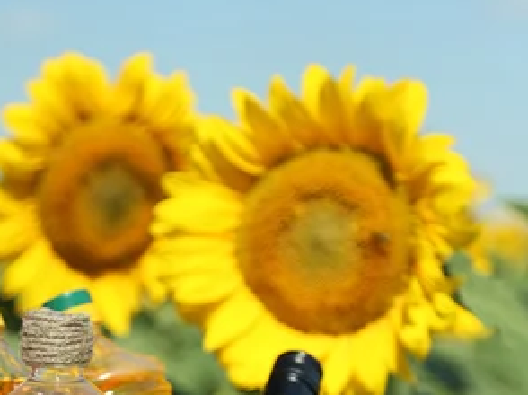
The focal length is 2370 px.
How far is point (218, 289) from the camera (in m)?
2.026
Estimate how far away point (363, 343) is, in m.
1.972
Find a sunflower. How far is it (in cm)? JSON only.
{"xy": [318, 232], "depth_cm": 205.4}
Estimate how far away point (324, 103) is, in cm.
198.5
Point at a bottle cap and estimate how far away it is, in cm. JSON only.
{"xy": [56, 340], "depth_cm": 140.7}
